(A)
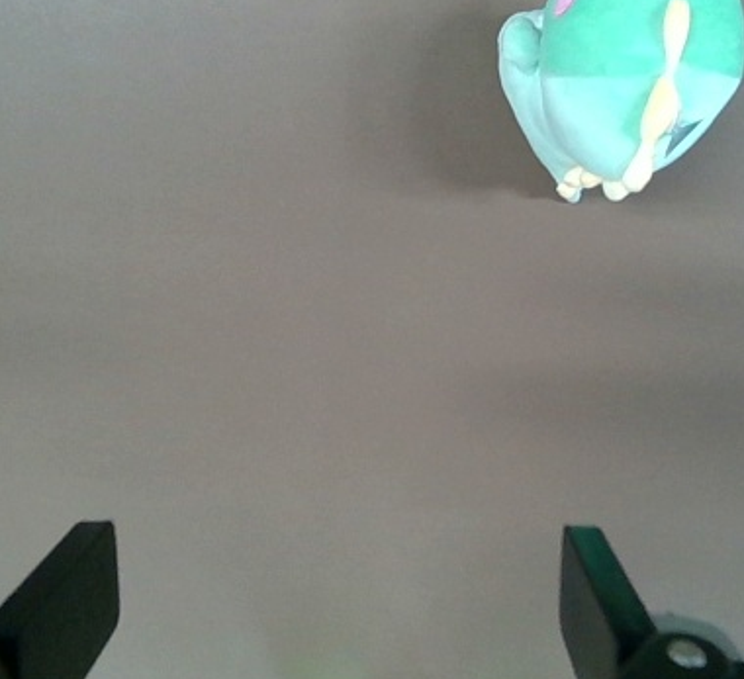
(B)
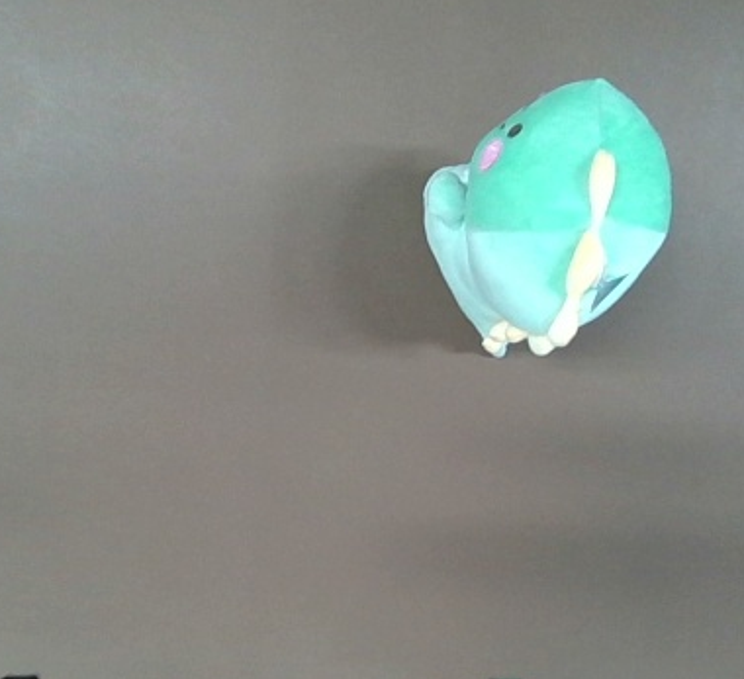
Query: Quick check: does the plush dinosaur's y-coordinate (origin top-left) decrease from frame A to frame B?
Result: No.
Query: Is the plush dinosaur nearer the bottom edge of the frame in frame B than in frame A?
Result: Yes.
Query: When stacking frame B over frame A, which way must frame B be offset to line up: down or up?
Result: Up.
